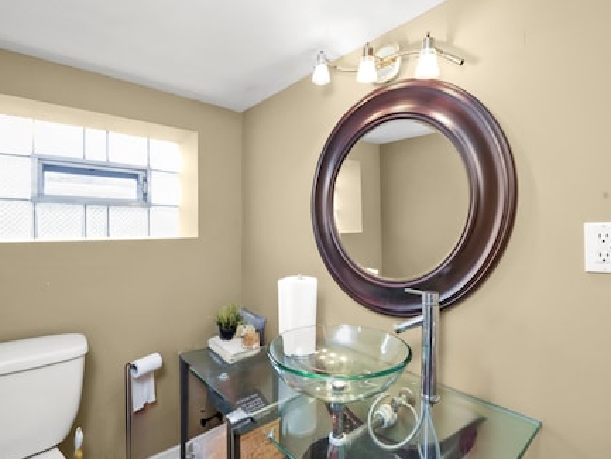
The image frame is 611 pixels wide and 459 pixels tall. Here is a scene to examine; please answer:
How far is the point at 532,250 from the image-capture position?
903mm

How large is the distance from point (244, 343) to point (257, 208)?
784mm

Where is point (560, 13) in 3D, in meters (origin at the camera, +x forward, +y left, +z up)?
(0.85, -0.70, 0.59)

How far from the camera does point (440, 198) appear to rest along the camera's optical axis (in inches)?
43.7

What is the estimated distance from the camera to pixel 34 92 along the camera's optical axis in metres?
1.52

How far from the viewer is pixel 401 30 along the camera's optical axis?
122cm

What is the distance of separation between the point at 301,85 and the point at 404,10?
64 centimetres

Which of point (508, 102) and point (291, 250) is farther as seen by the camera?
point (291, 250)

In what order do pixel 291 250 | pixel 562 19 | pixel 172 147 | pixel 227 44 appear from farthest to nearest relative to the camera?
1. pixel 172 147
2. pixel 291 250
3. pixel 227 44
4. pixel 562 19

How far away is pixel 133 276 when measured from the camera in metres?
1.78

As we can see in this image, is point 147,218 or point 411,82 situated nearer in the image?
point 411,82

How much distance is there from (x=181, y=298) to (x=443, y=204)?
1.53m

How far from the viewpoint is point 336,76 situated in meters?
1.46

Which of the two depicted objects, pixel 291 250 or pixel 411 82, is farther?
pixel 291 250

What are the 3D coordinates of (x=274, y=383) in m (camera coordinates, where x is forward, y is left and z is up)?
(1.40, 0.13, -0.67)

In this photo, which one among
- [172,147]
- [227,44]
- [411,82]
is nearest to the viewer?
[411,82]

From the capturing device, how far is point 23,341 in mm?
1482

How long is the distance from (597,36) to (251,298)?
1891 millimetres

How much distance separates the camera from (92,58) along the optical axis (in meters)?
1.54

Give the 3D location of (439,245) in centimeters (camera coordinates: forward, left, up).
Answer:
(111, -47, -5)

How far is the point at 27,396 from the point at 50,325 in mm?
314

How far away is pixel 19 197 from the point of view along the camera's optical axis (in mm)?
1629

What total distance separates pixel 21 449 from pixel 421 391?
1575 millimetres
